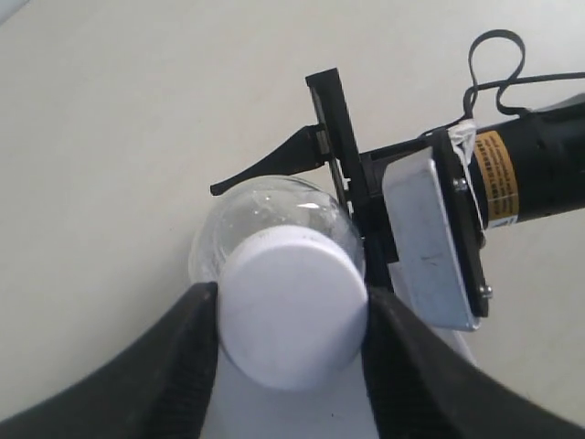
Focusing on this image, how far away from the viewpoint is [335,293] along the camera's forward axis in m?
0.101

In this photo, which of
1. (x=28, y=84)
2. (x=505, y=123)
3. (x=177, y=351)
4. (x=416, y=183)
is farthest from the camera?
(x=28, y=84)

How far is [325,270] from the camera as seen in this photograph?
0.332 feet

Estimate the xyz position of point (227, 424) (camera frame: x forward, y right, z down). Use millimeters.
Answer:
(61, -9, 30)

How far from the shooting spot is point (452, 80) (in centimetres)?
38.5

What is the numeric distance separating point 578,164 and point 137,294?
0.289 metres

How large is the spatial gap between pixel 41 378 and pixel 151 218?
0.133 metres

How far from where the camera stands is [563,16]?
1.328ft

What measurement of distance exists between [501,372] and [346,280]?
28.5 cm

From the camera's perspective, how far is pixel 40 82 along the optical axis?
376mm

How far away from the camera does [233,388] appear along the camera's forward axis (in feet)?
0.233

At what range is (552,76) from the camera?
389 millimetres

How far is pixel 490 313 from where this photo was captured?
0.337 m

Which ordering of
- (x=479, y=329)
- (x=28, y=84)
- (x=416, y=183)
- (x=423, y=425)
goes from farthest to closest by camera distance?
(x=28, y=84) → (x=479, y=329) → (x=416, y=183) → (x=423, y=425)

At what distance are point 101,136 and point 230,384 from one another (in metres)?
0.335

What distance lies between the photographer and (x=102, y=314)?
1.084 feet

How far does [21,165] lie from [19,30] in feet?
0.404

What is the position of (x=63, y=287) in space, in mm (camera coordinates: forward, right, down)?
(335, -168, 65)

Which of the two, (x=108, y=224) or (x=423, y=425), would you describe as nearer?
(x=423, y=425)

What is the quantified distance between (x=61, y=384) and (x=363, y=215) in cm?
25.0

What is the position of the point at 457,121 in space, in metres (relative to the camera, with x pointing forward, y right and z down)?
(0.374, 0.138, -0.065)

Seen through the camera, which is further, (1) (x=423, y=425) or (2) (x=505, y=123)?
(2) (x=505, y=123)
